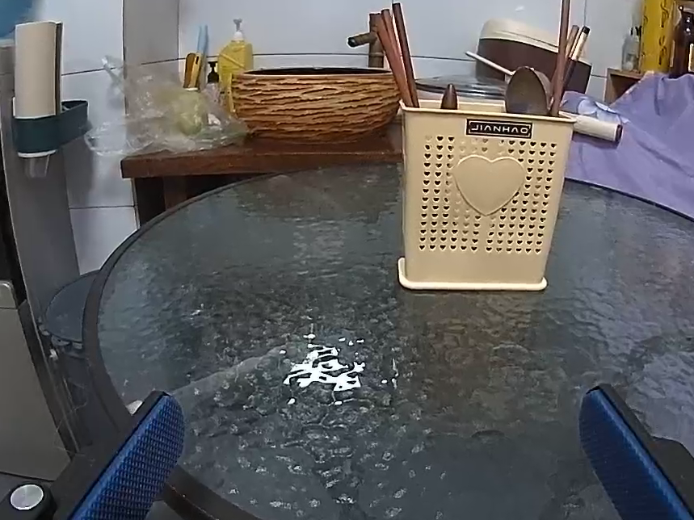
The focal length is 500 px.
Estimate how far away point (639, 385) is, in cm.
30.5
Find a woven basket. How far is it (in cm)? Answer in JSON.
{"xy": [316, 102], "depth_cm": 91.6}
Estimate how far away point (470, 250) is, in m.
0.417
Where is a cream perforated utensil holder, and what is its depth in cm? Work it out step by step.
Location: (485, 195)
Edges: (404, 193), (559, 198)
Apparent size = √((559 − 404)² + (198 − 193)²) = 155 px
Physical size ≈ 13.1 cm
Distance = focal length × physical size / apparent size = 500 × 13.1 / 155 = 42.3 cm
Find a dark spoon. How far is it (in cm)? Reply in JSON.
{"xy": [526, 90], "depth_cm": 40.8}
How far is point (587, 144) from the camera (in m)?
0.940
